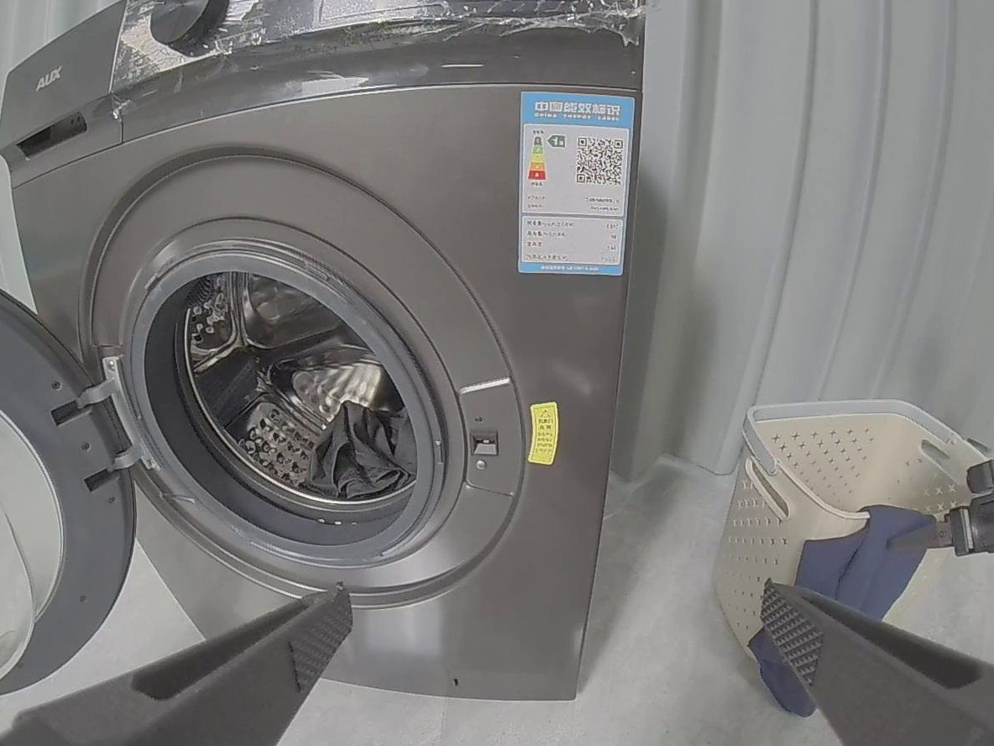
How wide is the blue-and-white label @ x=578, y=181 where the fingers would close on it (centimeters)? Approximately 6.6 centimeters.
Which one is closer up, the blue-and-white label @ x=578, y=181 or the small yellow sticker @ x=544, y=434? The blue-and-white label.
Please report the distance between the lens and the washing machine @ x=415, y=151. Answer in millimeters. Approximately 237 millimeters.
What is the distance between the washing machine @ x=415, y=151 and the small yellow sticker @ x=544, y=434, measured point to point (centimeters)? Approximately 21.1 centimeters.
